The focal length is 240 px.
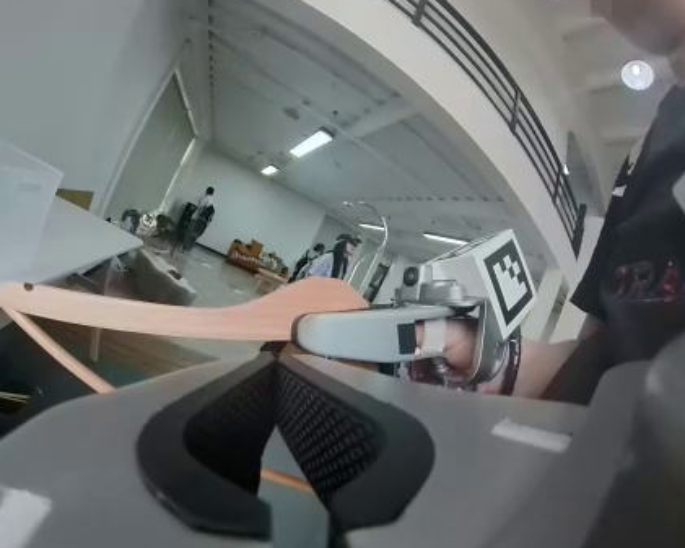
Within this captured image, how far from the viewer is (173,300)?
7.994 feet

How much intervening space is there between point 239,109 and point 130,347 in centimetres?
363.2

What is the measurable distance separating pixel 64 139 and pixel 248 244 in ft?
14.290

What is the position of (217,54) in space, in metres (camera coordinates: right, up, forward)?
(-1.264, 2.478, 1.842)

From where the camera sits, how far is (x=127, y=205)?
97.31 inches

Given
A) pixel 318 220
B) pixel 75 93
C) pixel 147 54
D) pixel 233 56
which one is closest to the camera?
pixel 75 93

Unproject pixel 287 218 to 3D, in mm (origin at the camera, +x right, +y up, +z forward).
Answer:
(-1193, 1220, 5223)

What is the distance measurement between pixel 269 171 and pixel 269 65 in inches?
112.33

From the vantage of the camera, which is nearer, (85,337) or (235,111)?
(85,337)

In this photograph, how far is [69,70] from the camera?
0.442 meters

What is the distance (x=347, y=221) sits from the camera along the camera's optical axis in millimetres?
5894

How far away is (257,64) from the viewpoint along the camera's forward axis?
1.941 metres

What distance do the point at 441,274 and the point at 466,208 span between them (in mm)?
4026

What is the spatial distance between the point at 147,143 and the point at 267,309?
11.416ft

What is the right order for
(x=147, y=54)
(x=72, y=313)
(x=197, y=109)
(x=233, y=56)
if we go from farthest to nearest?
(x=197, y=109) > (x=233, y=56) > (x=147, y=54) > (x=72, y=313)

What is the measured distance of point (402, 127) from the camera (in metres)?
2.420

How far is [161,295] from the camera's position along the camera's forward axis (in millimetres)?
2294

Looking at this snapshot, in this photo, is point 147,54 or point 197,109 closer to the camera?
point 147,54

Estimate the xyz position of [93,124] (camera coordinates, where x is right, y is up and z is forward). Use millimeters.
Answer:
(-1569, 958, 869)

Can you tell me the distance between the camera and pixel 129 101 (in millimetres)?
1132

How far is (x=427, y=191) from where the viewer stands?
3.804 metres

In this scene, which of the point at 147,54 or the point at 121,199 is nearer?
the point at 147,54

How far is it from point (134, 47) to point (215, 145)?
150.02 inches
